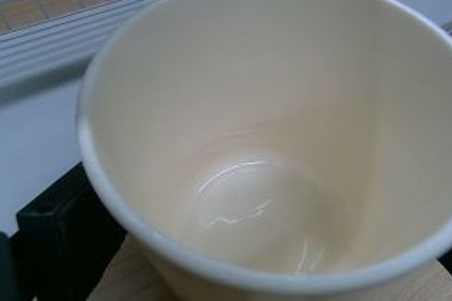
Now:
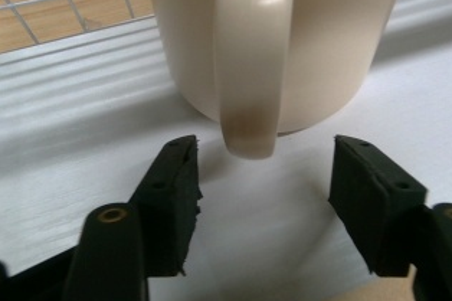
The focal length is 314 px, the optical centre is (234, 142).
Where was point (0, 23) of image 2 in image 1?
out of view
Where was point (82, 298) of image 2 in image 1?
on the gripper
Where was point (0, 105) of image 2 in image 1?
out of view
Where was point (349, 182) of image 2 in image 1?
on the gripper
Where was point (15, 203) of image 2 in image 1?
out of view
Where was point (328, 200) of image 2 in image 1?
hidden
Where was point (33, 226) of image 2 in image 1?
out of view
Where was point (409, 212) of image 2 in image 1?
on the gripper
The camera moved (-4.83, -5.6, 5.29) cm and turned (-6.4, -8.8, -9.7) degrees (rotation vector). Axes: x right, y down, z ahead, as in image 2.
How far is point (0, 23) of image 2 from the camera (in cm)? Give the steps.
In image 1: out of view, so can't triangulate
Depth ≈ 18.9 cm
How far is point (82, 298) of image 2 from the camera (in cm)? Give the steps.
In image 1: it moves with the camera, so can't triangulate
Depth ≈ 4.5 cm
